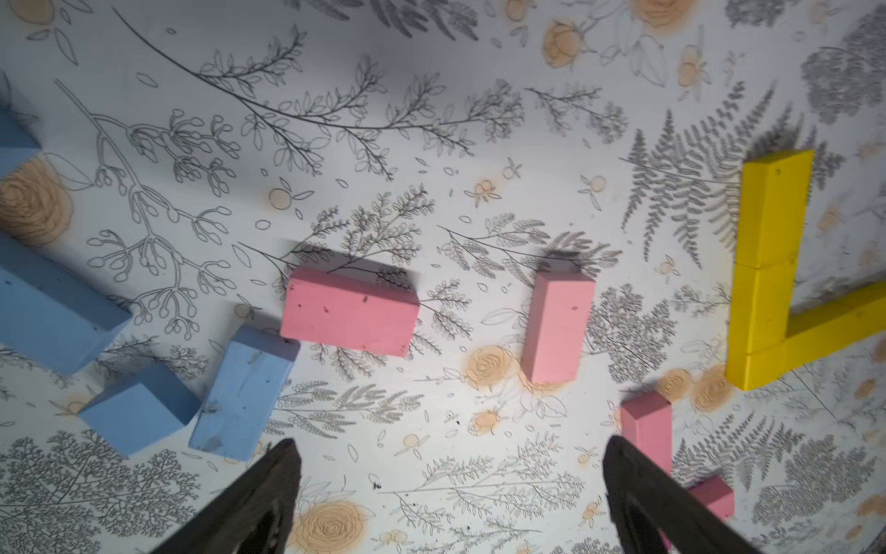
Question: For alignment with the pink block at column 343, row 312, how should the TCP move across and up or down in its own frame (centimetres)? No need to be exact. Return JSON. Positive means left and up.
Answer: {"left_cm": 5, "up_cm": 1}

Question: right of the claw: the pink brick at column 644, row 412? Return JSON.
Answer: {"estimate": true}

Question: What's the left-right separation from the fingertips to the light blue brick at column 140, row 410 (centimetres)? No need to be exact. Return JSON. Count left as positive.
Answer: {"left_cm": 14}

